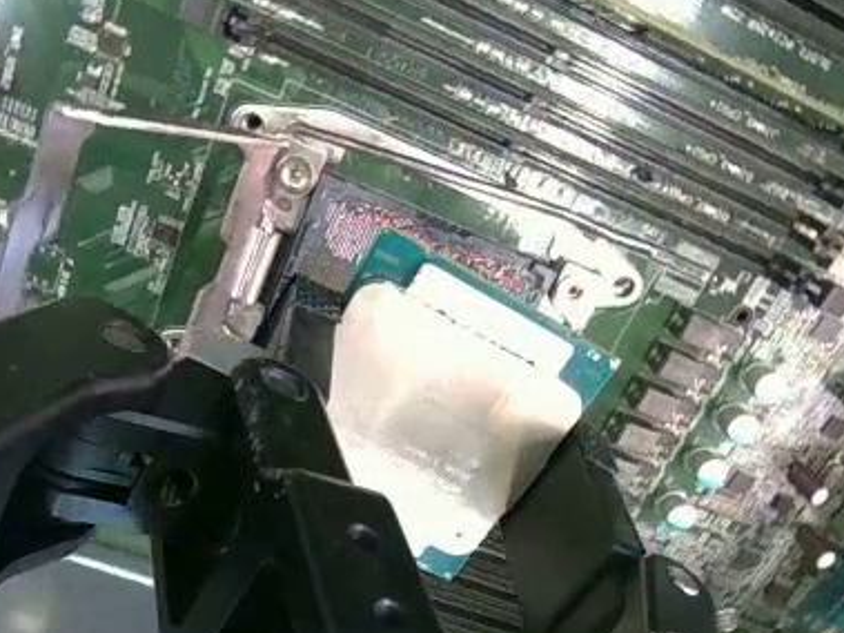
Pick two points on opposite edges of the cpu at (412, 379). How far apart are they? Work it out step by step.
Physical span ≈ 4.4 cm
Edges: (339, 320), (534, 476)
Span in the image = √((534 − 339)² + (476 − 320)²) = 250 px
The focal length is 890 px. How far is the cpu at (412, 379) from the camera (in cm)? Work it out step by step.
Distance = focal length × physical span ÷ span in the image = 890 × 4.4 ÷ 250 = 15.7 cm
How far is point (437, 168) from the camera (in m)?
0.20
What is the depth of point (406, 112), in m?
0.19
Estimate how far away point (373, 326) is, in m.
0.14
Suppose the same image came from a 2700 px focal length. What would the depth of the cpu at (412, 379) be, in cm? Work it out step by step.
Distance = focal length × physical span ÷ span in the image = 2700 × 4.4 ÷ 250 = 47.5 cm
